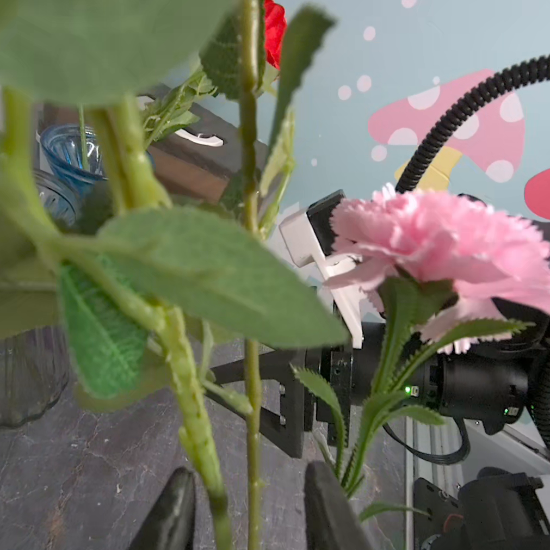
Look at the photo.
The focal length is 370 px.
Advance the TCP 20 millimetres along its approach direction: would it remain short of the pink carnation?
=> Yep
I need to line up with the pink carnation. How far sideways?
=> I need to move sideways to line up with the pink carnation, and the move is 53 millimetres right.
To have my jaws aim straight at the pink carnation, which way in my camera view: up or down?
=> For the jaws to point directly at the pink carnation, the camera frame direction is up.
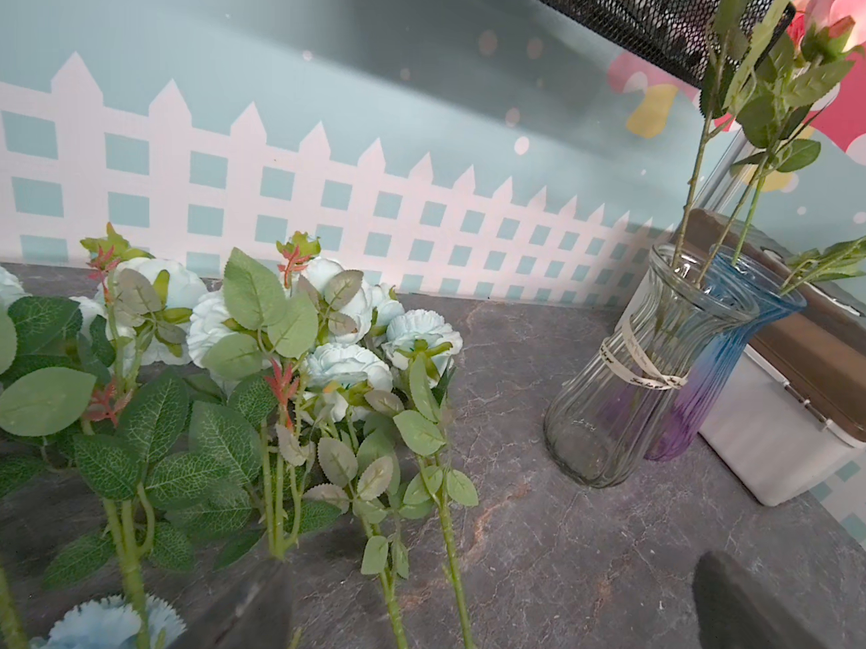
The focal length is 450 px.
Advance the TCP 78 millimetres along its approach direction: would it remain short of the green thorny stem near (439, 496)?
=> Yep
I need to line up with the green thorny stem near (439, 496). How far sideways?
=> I need to move sideways to line up with the green thorny stem near (439, 496), and the move is 38 millimetres left.
